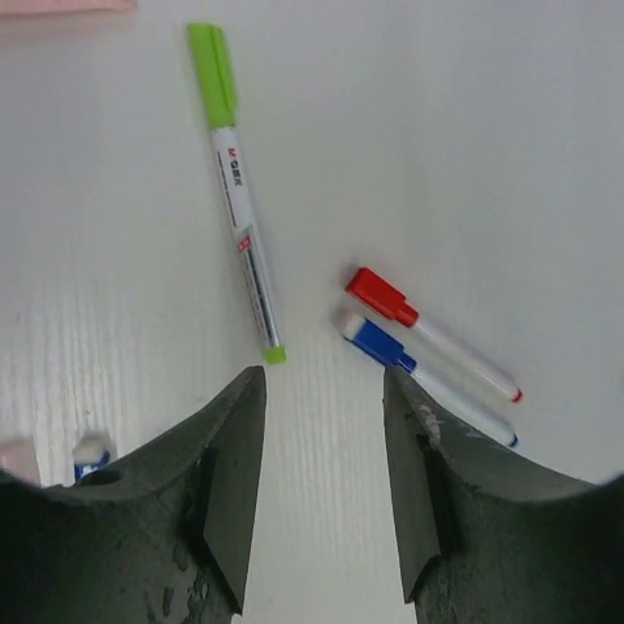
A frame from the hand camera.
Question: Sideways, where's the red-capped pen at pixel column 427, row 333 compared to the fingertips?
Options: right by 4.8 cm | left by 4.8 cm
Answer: right by 4.8 cm

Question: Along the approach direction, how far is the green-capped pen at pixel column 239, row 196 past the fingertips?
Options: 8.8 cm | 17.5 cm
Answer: 8.8 cm

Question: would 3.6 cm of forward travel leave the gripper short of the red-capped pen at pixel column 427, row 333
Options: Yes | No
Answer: Yes

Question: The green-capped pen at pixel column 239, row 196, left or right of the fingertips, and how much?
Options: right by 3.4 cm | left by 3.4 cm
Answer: left by 3.4 cm

